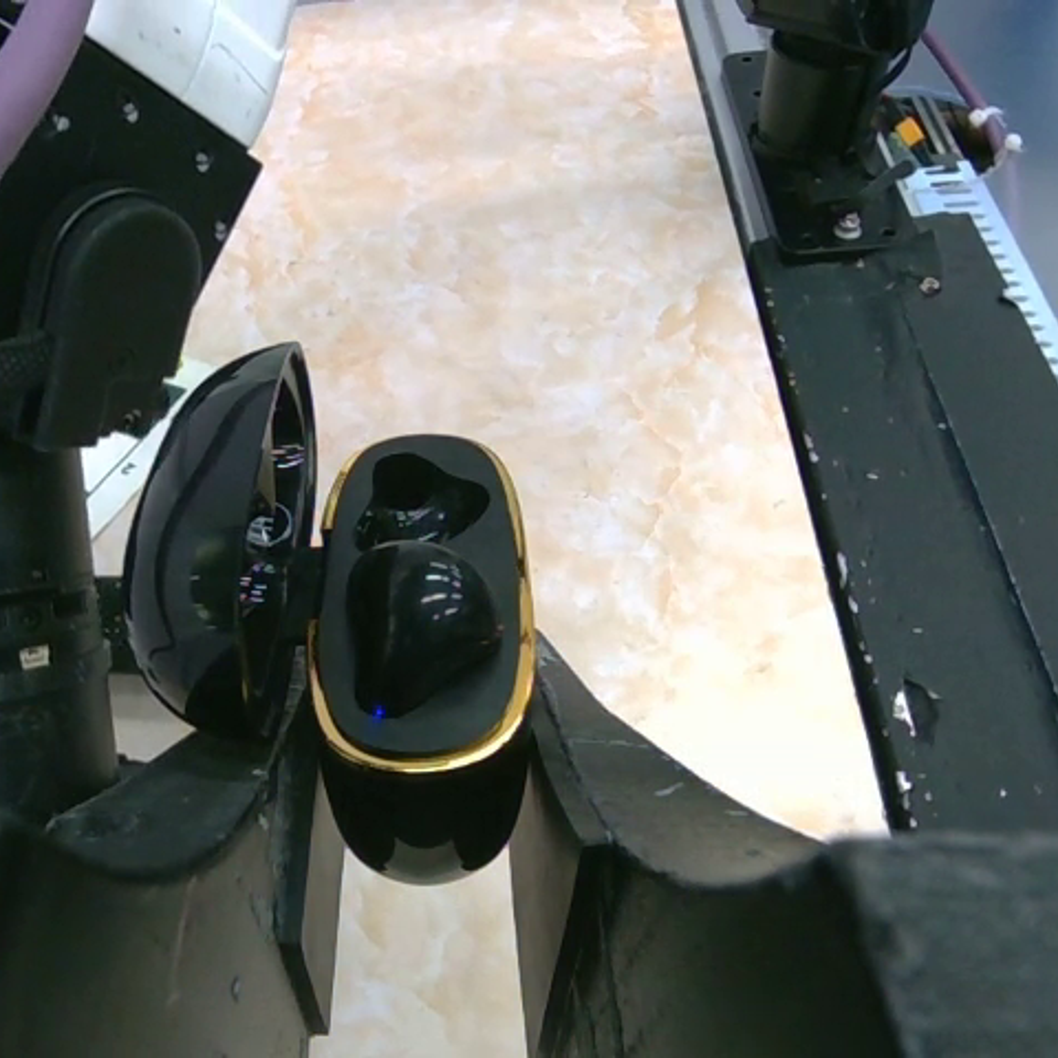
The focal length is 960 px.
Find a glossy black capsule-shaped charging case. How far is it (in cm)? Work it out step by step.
Location: (397, 605)
Opposite edges: (141, 503), (525, 711)
Apparent size = √((525 − 141)² + (711 − 503)²) = 437 px
Physical size ≈ 4.2 cm
Distance = focal length × physical size ÷ apparent size = 960 × 4.2 ÷ 437 = 9.2 cm
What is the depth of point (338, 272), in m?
0.535
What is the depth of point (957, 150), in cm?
53.2
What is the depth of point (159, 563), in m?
0.090
